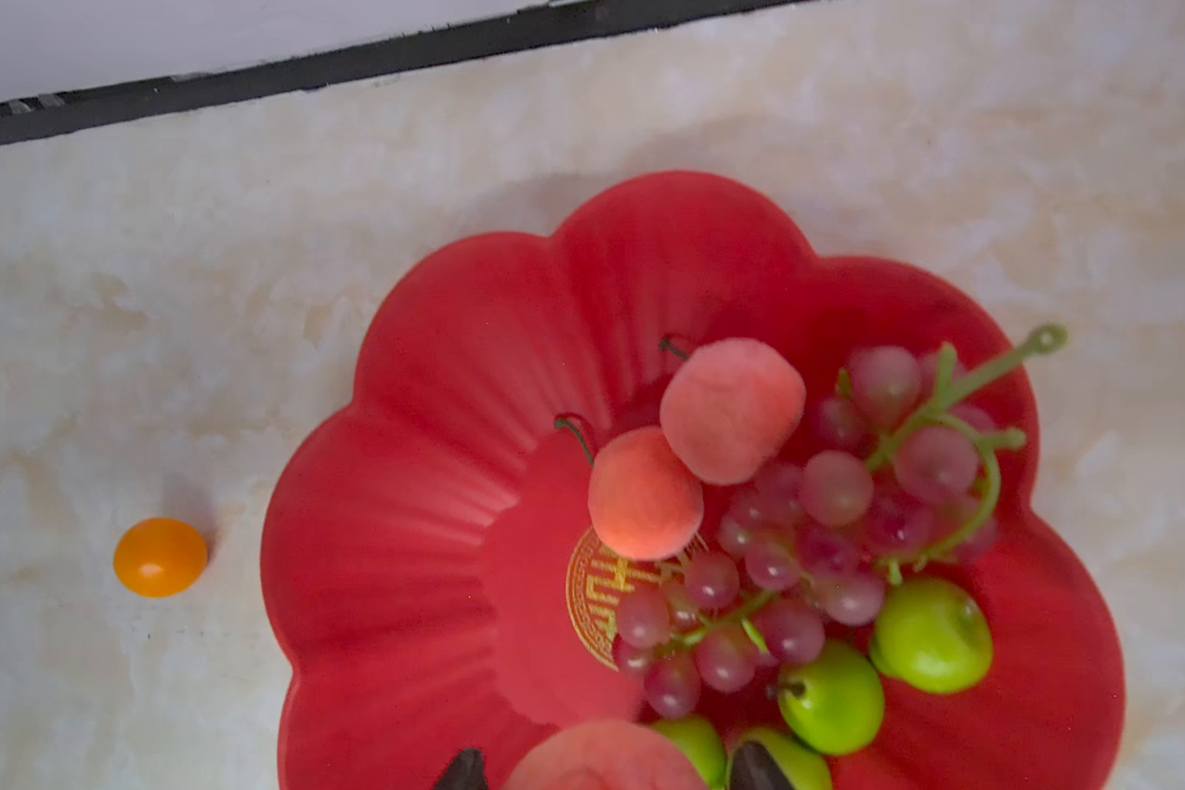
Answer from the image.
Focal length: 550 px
Suppose the gold emblem and the green pears switched positions. On which side of the gold emblem would the green pears then be, left or right?
=> Left.
If the green pears were pushed sideways until it fit snugly against the gold emblem, which way would it travel in the photo, left or right?
=> Left.
